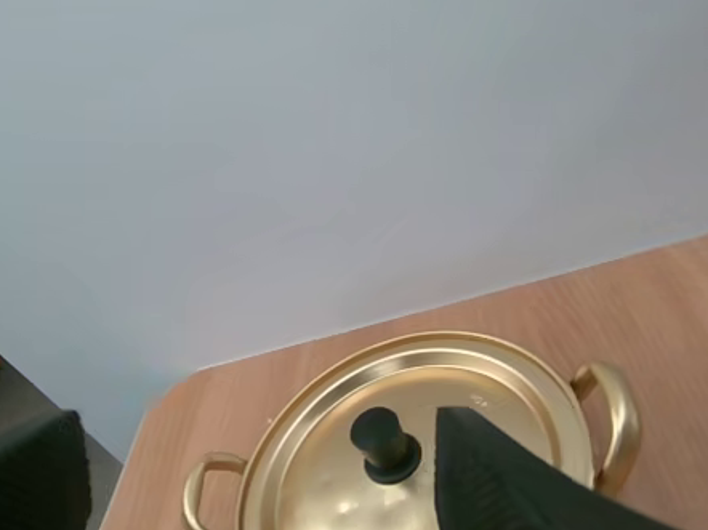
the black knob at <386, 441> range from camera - 267 millimetres.
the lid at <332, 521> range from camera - 280 millimetres.
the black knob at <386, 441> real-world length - 33 millimetres.
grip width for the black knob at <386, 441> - 22 millimetres.
